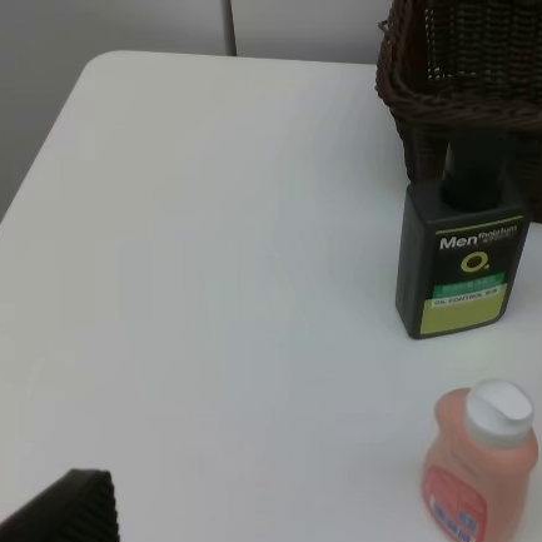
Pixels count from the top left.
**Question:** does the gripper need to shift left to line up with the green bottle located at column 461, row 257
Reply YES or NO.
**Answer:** NO

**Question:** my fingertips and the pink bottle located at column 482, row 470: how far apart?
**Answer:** approximately 0.268 metres

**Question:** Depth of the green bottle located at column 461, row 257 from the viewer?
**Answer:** approximately 0.473 metres

